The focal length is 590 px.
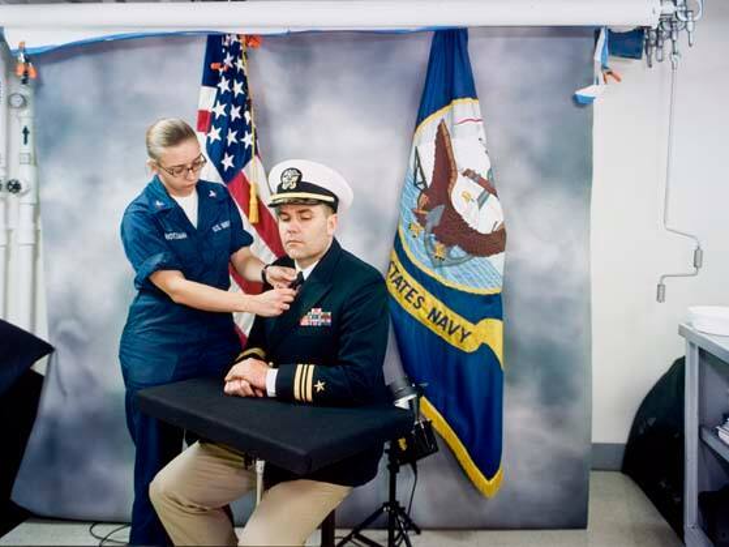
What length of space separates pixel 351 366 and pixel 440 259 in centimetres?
85

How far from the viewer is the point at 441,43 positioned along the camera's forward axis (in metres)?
2.39

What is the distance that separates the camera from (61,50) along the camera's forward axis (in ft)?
8.13

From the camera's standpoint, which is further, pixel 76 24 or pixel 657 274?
pixel 657 274

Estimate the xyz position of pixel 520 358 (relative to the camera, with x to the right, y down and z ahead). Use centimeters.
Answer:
(67, 36, 251)

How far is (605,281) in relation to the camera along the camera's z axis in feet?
9.76

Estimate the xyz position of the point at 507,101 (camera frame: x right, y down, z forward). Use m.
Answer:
(0.59, -0.71, 2.43)

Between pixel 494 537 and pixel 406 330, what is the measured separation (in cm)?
96

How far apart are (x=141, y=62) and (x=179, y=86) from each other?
188 millimetres

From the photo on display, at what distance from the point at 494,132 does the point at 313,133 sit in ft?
2.47

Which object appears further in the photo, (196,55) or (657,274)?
(657,274)

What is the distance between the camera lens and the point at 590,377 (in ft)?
8.24

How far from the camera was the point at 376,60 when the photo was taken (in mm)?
2441

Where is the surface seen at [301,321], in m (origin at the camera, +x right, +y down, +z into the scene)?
(-0.19, 0.15, 1.84)

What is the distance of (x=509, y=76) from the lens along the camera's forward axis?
7.98 ft

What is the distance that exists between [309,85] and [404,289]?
0.93m

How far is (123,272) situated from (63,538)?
1133mm

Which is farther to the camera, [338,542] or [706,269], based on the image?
[706,269]

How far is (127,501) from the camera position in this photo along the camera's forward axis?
2.58 meters

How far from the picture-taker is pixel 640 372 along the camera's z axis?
118 inches

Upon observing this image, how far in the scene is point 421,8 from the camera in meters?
2.24
